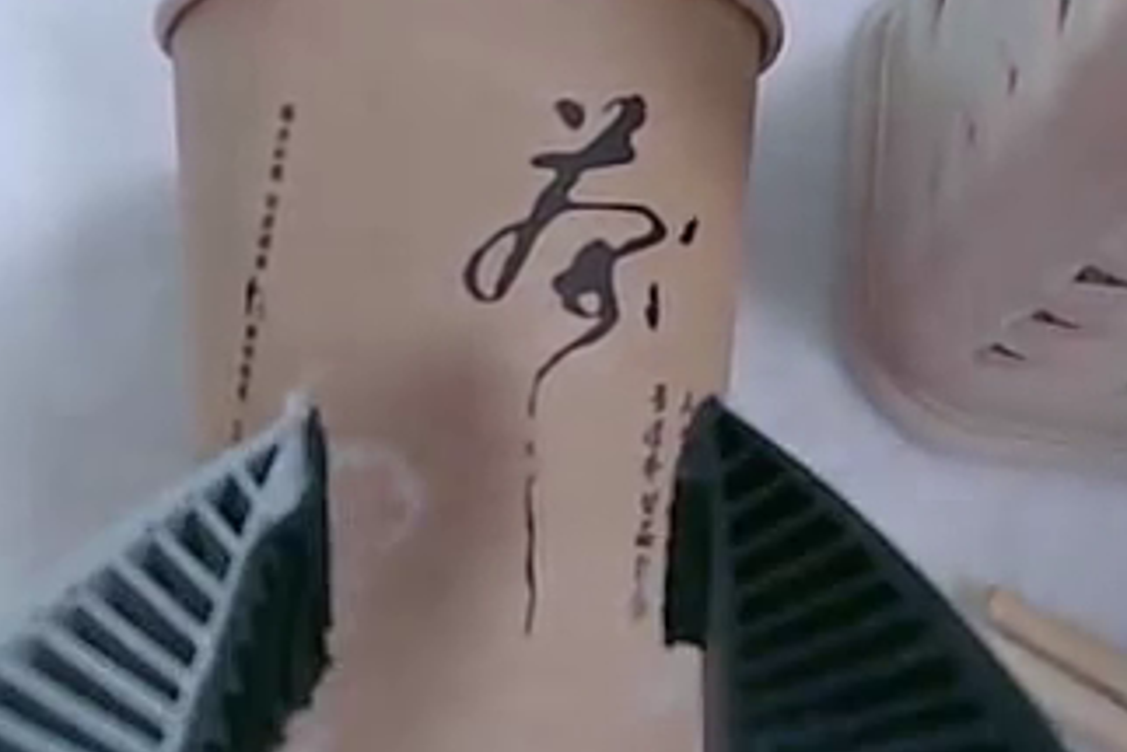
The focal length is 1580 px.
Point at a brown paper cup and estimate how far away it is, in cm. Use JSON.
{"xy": [463, 131], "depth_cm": 14.4}
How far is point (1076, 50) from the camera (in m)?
0.127
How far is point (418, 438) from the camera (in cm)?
14.2
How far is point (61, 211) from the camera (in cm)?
22.9
